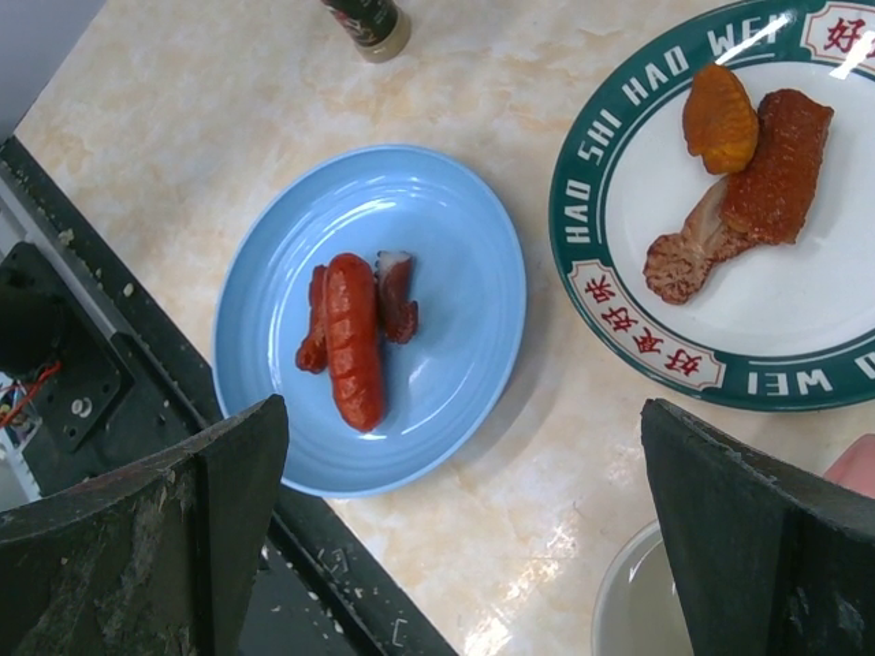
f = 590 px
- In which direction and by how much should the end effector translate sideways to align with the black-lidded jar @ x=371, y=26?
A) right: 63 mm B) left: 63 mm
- B
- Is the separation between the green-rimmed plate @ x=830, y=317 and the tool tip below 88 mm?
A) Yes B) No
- B
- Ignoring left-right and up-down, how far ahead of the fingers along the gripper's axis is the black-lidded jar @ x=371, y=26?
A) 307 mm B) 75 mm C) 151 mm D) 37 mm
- A
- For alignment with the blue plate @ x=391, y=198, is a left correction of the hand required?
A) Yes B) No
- A
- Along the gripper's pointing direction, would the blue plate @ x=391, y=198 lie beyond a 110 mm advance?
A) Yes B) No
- A
